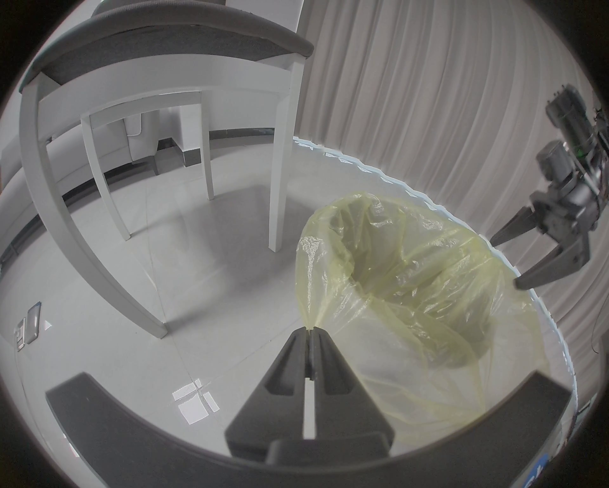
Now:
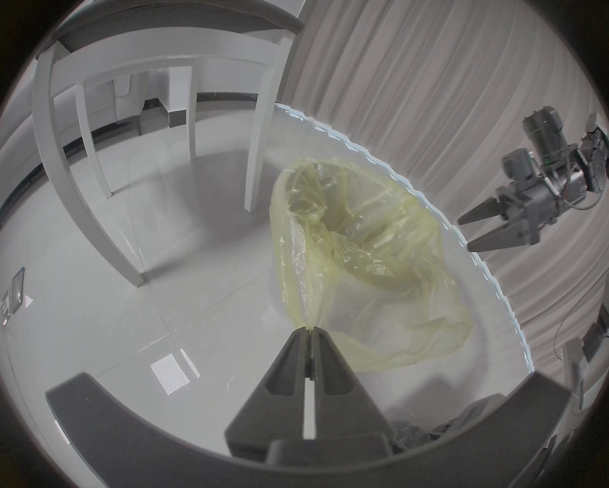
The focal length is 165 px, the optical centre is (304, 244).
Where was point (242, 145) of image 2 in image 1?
[259, 181]
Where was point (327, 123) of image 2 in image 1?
[337, 148]
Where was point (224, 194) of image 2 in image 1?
[246, 233]
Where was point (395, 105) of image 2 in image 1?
[402, 120]
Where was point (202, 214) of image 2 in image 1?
[226, 256]
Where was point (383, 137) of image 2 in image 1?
[395, 154]
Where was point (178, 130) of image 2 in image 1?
[194, 169]
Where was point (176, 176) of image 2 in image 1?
[195, 216]
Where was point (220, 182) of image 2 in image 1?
[241, 220]
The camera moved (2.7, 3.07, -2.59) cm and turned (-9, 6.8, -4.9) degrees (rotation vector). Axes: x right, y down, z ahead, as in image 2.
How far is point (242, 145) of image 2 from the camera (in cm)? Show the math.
Same point in image 1: (259, 181)
Lens distortion: too large to triangulate
Depth ≈ 68.5 cm
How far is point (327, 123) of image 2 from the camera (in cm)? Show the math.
Same point in image 1: (337, 148)
Lens distortion: too large to triangulate
Depth ≈ 132.4 cm
